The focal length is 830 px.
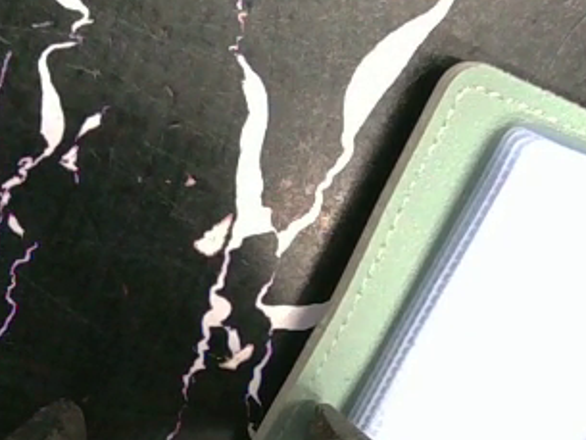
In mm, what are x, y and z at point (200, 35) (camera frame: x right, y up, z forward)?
(-14, 27, 125)

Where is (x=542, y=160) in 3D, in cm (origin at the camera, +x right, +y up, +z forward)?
(4.0, 0.9, 14.3)

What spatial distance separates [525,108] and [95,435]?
92mm

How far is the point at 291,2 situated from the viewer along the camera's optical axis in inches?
4.99

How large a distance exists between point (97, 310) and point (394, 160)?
2.17 inches

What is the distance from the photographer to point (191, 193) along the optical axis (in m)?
0.134

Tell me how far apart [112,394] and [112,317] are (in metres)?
0.016

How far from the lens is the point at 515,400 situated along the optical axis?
0.158 metres

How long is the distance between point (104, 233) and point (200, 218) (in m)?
0.016

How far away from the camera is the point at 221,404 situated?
149 millimetres

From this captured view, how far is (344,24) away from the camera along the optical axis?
0.130 meters

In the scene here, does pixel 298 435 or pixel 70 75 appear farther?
pixel 298 435

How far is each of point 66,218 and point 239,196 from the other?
0.091 feet

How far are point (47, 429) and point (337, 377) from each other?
5.4cm

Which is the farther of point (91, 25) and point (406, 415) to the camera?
point (406, 415)

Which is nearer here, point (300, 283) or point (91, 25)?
point (91, 25)

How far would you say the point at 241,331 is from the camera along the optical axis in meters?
0.145

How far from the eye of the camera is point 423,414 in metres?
0.155

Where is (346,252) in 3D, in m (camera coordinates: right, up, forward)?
(0.009, -0.006, 0.144)

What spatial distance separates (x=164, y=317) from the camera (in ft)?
0.460

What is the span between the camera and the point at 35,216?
12.9 centimetres
